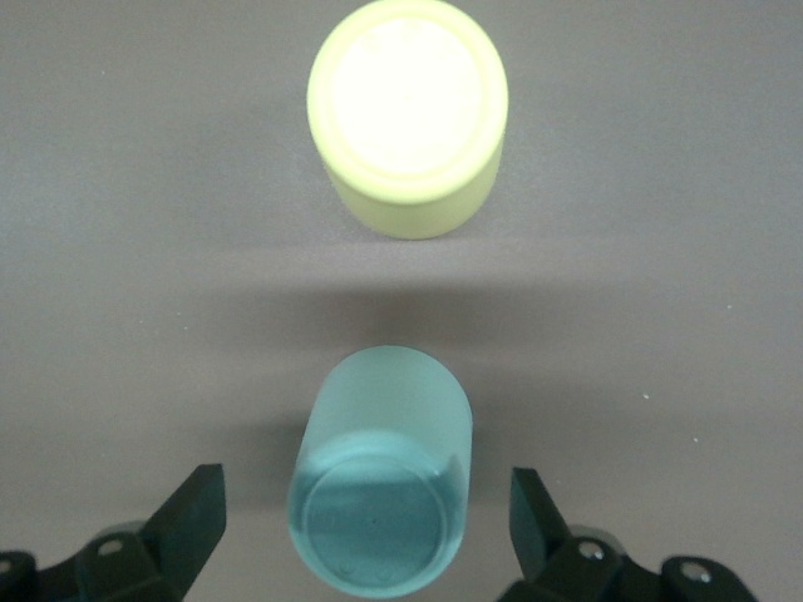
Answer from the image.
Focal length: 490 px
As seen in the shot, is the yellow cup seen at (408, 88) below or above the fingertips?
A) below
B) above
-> B) above
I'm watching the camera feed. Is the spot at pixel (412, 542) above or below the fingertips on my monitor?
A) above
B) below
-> B) below
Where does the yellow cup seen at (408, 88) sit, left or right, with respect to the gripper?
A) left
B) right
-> B) right
